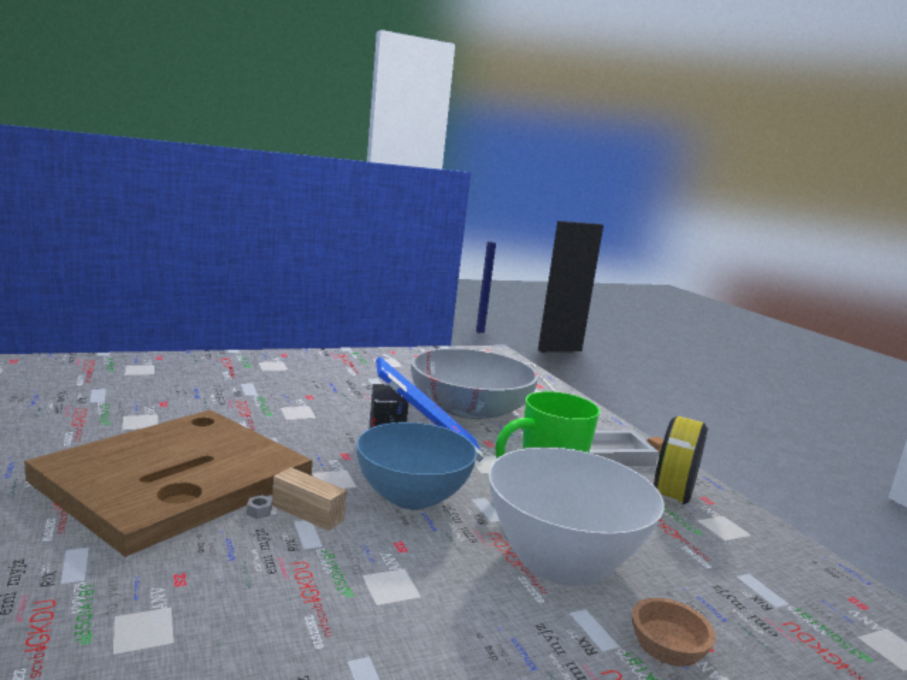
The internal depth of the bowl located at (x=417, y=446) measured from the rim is 5.1 centimetres.
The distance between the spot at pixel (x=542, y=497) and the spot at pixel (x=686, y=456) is 15.0 centimetres.
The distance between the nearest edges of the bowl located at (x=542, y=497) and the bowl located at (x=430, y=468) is 2.8 centimetres.
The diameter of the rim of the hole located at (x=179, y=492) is 3.5 centimetres.
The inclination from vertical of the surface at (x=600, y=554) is 23 deg.
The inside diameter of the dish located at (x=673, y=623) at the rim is 4.8 centimetres.
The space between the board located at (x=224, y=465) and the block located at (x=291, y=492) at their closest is 1.3 centimetres.
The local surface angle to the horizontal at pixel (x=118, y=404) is 0 deg.
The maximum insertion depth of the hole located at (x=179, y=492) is 1.2 centimetres.
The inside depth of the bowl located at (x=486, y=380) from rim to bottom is 5.4 centimetres.
